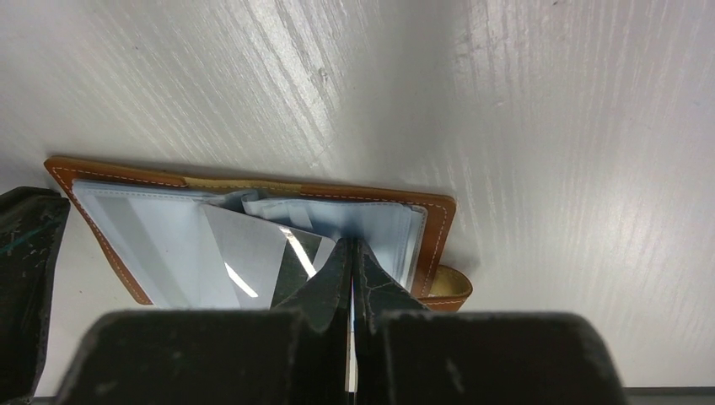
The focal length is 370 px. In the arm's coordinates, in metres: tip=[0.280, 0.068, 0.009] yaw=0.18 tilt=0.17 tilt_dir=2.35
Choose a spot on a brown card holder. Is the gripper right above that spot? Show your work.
Brown card holder: pixel (440, 284)
Where the gripper would land: (353, 231)
Error right in the picture: about 0.042 m
Error up in the picture: about -0.034 m
Picture right, in the arm's axes = (cos(yaw), sin(yaw)) = (cos(0.18), sin(0.18)) = (0.984, 0.179)
Picture up, in the arm's axes = (-sin(yaw), cos(yaw)) = (-0.179, 0.984)
Move = error right * picture right + error up * picture up = 0.042 * (0.984, 0.179) + (-0.034) * (-0.179, 0.984) = (0.047, -0.026) m
New position = tip + move = (0.280, 0.068) + (0.047, -0.026) = (0.327, 0.042) m
Distance to move = sqrt(0.047^2 + (-0.026)^2) = 0.054 m
Lined up (within 0.02 m)? 0.054 >= 0.02, so no
